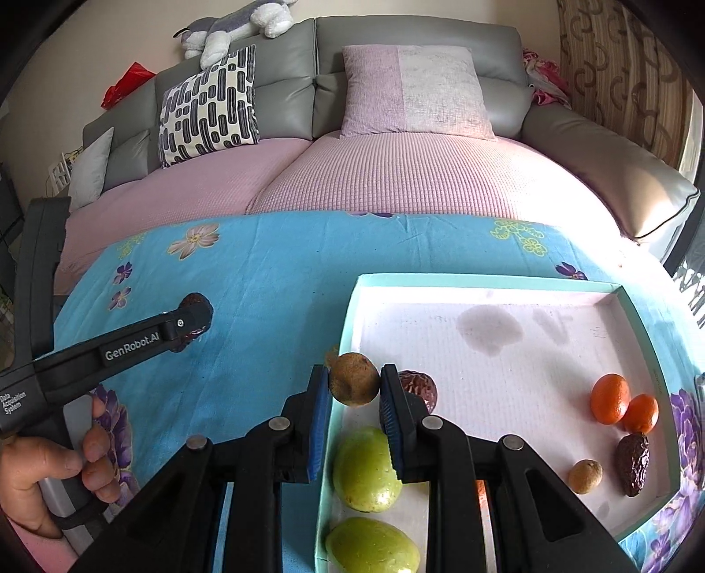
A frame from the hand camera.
Query: Which of the teal tray near <485, 281> or the point at <438, 245> is the shorter distance from the camera?
A) the point at <438, 245>
B) the teal tray near <485, 281>
Result: B)
Query: The teal tray near <485, 281> is how far from the small brown round fruit near <354, 385>?
A) 157 mm
B) 484 mm
C) 276 mm
D) 90 mm
Result: A)
Query: what is distance of the grey sofa near <282, 88> to the camera
A) 3836 mm
B) 686 mm
C) 2161 mm
D) 1218 mm
Result: B)
